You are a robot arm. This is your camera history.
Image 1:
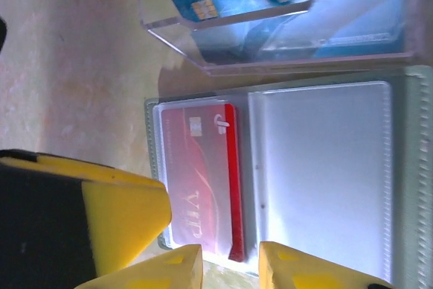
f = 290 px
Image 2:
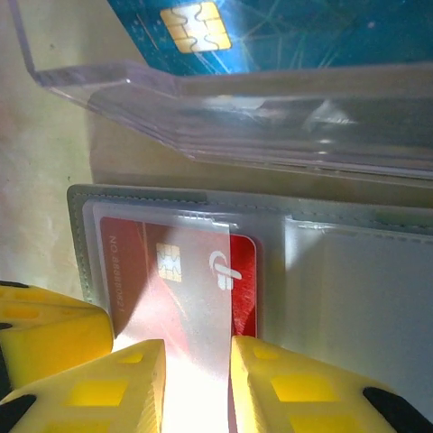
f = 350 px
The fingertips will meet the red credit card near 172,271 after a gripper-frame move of 7 millimetres to the left, 16 millimetres up and 16 millimetres forward.
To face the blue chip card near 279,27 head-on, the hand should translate 11 millimetres to the right and 76 millimetres up.
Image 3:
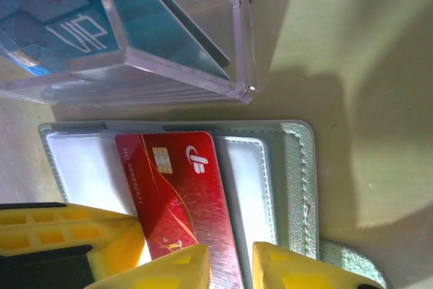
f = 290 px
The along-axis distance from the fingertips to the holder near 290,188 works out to 9 millimetres.
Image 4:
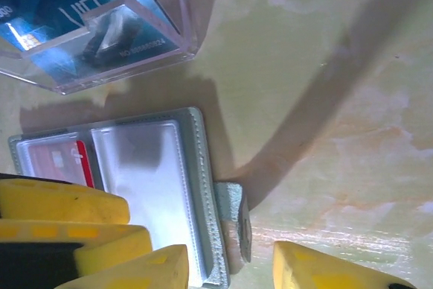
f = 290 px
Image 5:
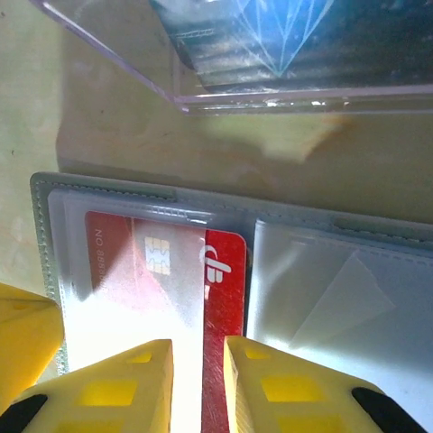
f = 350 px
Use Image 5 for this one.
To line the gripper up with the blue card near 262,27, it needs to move 11 millimetres to the right.
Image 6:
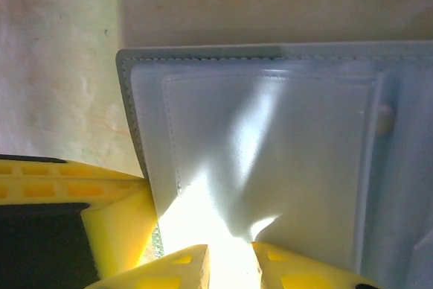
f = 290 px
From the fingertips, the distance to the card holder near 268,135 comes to 42 millimetres.
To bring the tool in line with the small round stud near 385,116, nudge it right.
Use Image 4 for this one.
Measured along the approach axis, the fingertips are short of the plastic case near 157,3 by 70 millimetres.
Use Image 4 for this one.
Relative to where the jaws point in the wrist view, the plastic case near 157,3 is 75 millimetres up.
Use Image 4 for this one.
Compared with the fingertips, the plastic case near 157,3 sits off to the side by 31 millimetres to the left.
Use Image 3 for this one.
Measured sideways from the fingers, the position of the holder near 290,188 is 19 millimetres to the right.
